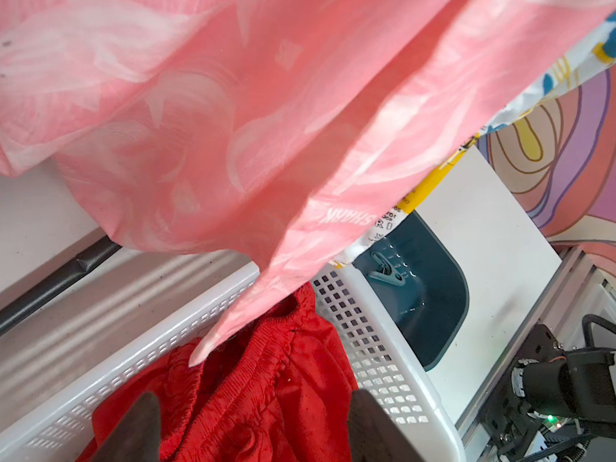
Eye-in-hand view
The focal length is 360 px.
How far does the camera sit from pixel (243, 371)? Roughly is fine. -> about 32 cm
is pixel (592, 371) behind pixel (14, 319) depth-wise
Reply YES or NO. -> YES
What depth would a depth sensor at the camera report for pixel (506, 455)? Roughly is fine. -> about 51 cm
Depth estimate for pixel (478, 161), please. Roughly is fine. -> about 70 cm
